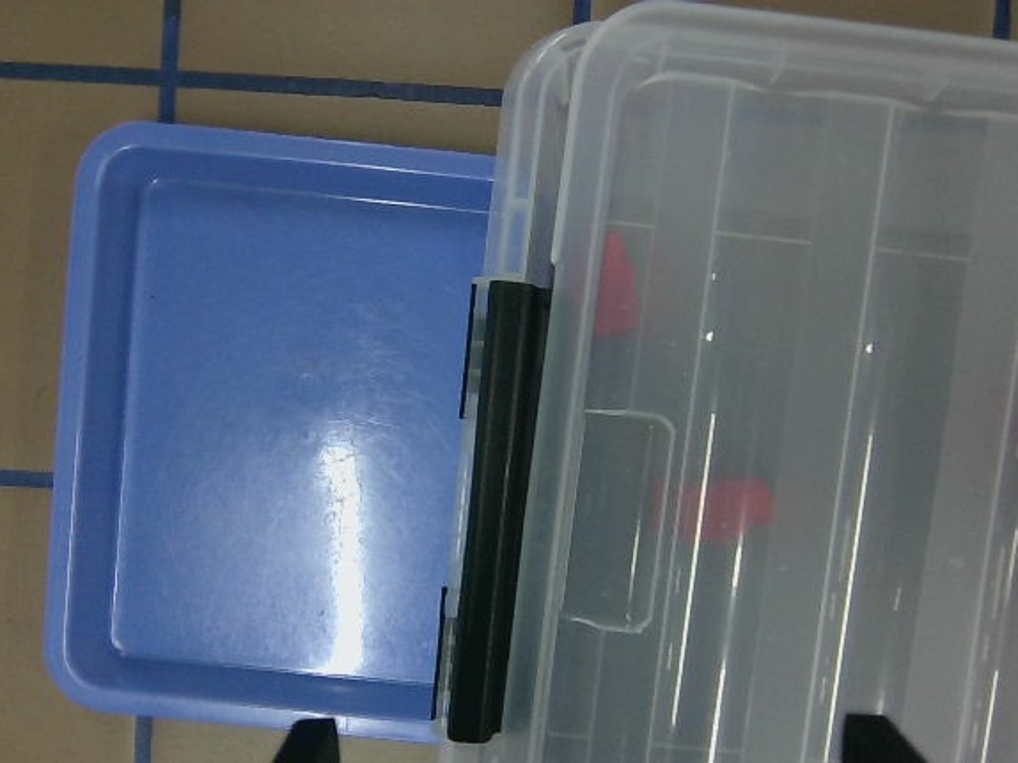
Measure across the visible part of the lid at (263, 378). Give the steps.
Actual size ≈ 33.2 cm
Endpoints: (230, 719), (288, 136)
Size in pixels = √((288 − 230)² + (719 − 136)²) = 586 px
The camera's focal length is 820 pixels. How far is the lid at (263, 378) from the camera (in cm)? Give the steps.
Depth = focal length × actual size / size in pixels = 820 × 33.2 / 586 = 46.5 cm
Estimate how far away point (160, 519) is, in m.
0.486
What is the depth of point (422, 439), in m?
0.484
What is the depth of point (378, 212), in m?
0.477
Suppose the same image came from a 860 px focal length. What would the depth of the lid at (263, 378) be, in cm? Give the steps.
Depth = focal length × actual size / size in pixels = 860 × 33.2 / 586 = 48.7 cm
